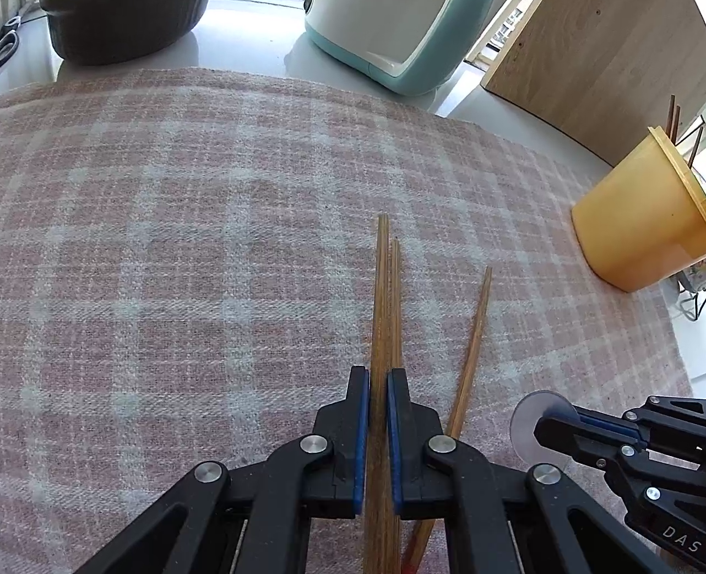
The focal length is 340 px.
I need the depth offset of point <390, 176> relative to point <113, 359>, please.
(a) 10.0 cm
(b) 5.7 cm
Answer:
(a) 10.0 cm
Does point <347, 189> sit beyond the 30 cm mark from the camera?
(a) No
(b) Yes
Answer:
(a) No
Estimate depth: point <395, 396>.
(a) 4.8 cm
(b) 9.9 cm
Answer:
(b) 9.9 cm
